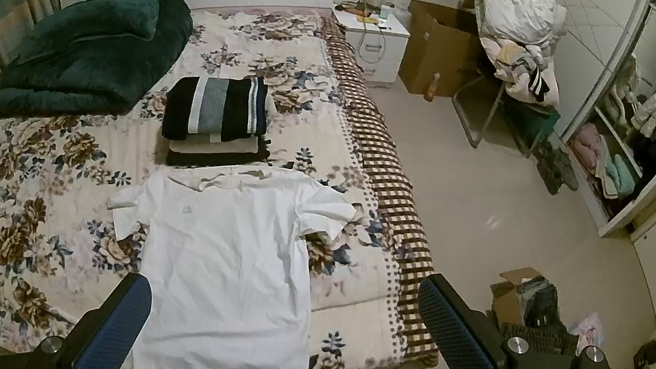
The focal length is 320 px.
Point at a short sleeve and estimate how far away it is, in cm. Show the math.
Location: (322, 209)
Opposite edges: (296, 205), (353, 217)
Apparent size = √((353 − 296)² + (217 − 205)²) = 58 px
Actual size ≈ 16.1 cm
Distance = focal length × actual size ÷ apparent size = 320 × 16.1 ÷ 58 = 88.8 cm
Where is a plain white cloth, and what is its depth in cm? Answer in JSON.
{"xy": [224, 263], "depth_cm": 78.1}
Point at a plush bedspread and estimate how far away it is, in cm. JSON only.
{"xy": [28, 209], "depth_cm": 79.8}
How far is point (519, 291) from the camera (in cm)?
109.2
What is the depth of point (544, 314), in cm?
95.1
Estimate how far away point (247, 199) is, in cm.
89.1
